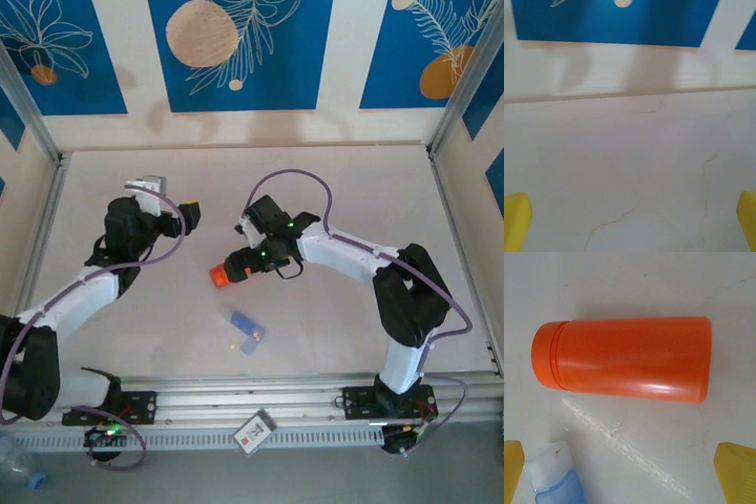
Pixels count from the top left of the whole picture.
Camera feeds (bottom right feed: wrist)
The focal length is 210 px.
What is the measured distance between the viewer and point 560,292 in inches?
6.90

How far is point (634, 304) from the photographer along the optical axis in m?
0.16

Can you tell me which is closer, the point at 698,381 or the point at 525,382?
the point at 698,381

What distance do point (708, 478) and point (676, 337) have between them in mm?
115

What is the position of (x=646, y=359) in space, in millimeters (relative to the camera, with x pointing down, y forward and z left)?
(-10, 110, -8)

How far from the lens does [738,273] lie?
0.463ft

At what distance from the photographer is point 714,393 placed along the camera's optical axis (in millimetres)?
152

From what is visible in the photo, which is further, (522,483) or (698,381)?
(522,483)

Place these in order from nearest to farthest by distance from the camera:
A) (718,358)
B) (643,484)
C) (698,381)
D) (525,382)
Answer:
(698,381) → (718,358) → (643,484) → (525,382)

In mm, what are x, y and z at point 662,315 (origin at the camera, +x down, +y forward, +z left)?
(-46, 156, -24)

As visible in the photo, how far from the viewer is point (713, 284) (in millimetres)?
145

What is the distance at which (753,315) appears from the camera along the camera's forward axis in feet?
0.46

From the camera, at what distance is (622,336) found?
0.378ft

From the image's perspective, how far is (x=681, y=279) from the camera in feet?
0.49

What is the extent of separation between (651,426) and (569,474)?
0.08 meters

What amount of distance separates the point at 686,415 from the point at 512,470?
0.391 ft

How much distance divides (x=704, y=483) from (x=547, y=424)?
0.14 m
